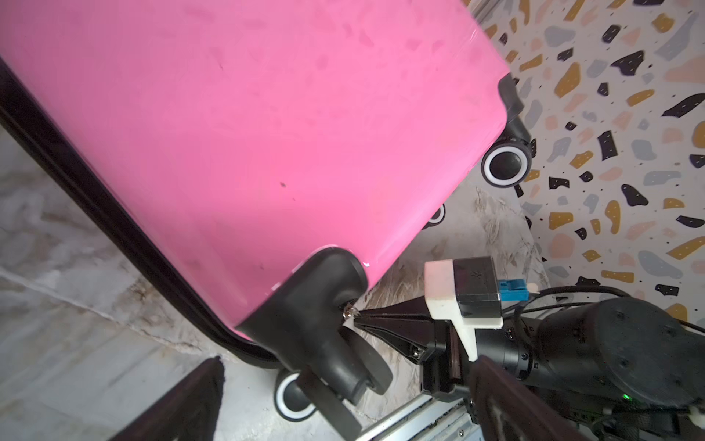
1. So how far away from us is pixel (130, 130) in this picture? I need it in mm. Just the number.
104
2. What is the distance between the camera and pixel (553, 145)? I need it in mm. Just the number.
600
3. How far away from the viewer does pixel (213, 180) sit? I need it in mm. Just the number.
114
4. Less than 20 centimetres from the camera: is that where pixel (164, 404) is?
Yes
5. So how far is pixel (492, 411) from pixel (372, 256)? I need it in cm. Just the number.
7.8
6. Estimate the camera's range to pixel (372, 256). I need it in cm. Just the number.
13.9
